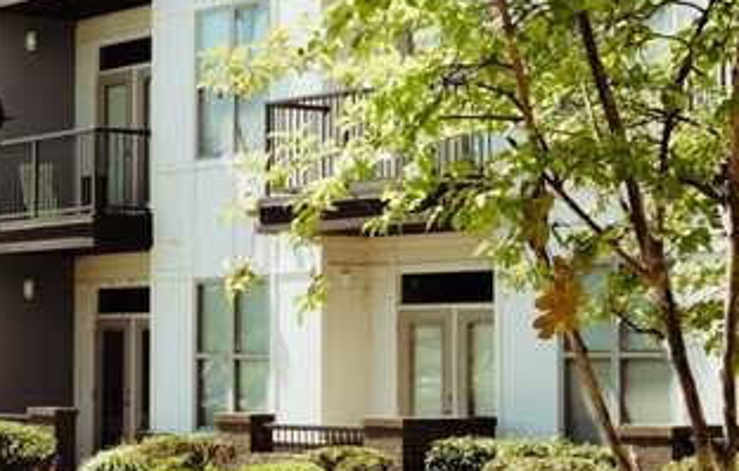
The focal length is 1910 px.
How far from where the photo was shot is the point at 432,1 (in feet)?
21.7

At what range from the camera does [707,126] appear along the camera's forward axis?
300 inches

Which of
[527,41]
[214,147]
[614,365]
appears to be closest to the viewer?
[527,41]

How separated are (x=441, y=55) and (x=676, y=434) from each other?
1245 centimetres

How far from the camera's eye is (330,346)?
24.6 meters

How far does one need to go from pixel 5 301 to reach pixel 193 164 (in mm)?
4713

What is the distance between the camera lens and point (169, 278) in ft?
89.3

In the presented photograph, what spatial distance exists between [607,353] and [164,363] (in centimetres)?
802

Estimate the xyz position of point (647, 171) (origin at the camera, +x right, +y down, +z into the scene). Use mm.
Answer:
(946, -220, 6589)

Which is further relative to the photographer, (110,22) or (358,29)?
(110,22)

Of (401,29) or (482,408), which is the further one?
(482,408)

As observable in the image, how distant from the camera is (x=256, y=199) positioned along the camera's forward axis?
8151 millimetres

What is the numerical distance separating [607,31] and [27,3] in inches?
884

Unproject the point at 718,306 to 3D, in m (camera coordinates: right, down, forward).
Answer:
(1.40, 0.28, 7.79)

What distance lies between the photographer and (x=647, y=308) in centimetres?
803

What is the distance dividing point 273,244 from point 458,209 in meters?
18.4

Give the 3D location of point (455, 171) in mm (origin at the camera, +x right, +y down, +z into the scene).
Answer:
(314, -234, 7000)

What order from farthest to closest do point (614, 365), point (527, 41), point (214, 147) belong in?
point (214, 147), point (614, 365), point (527, 41)

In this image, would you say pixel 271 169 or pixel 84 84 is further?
pixel 84 84

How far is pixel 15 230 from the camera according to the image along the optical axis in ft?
91.9

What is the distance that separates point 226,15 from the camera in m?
26.4

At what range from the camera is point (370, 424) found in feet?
72.9

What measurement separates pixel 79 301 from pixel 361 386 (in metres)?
6.93
